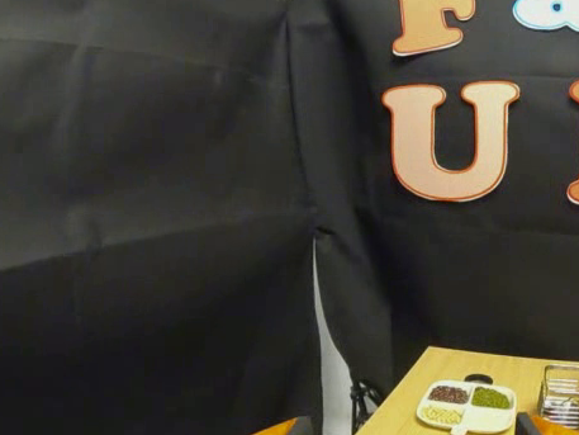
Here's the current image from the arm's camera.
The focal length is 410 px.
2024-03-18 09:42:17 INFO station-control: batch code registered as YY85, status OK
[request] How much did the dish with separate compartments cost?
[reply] Can't tell from the photo.
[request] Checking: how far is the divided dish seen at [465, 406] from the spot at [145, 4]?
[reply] about 1.072 m
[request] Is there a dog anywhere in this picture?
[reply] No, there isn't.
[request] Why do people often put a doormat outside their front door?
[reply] It lets people wipe dirt and water off their shoes before going inside.
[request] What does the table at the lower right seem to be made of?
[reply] It seems to be made of wood.
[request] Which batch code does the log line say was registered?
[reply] The log line says the batch code is YY85.
